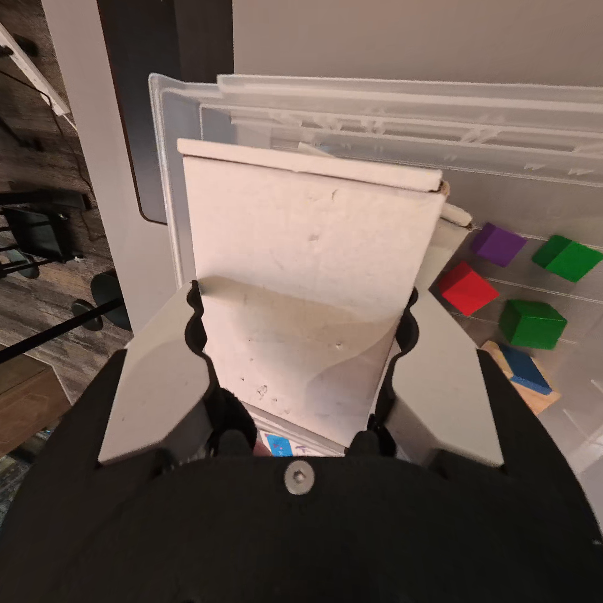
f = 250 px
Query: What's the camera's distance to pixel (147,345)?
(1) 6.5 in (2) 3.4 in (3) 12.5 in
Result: 2
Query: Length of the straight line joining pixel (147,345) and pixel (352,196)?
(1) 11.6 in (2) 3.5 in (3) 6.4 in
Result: 2
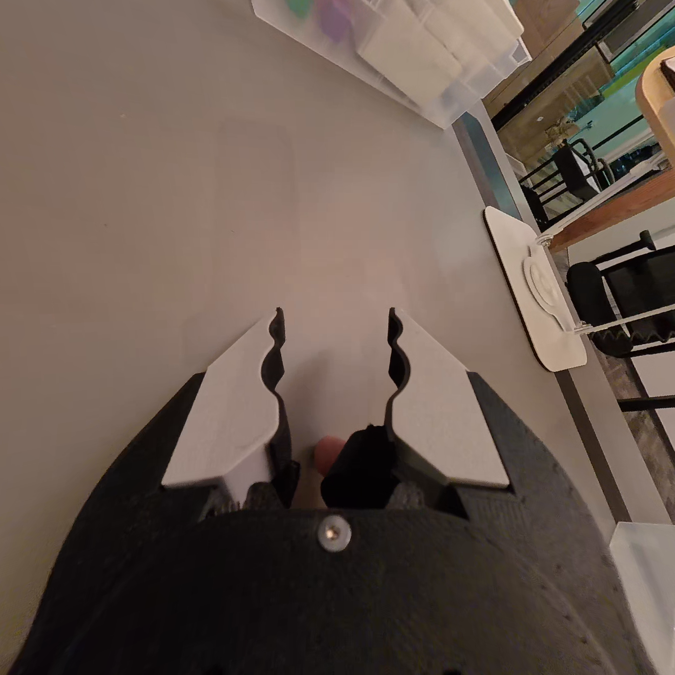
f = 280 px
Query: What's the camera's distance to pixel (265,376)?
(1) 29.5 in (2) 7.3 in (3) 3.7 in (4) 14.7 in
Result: 3
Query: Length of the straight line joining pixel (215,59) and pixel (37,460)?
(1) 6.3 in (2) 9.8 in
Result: 2
